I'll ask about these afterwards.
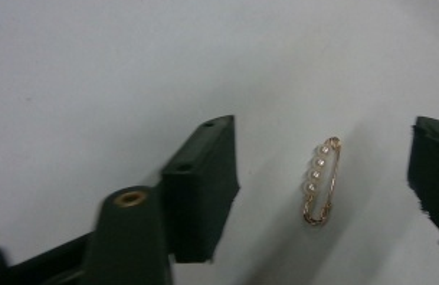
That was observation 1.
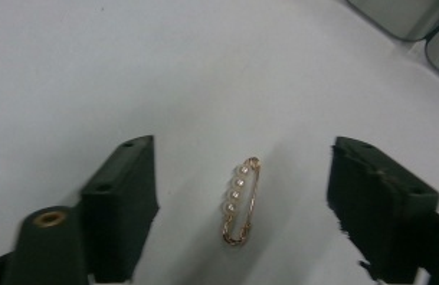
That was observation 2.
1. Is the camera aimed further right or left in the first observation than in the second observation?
Left
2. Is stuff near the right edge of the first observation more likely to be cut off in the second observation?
No
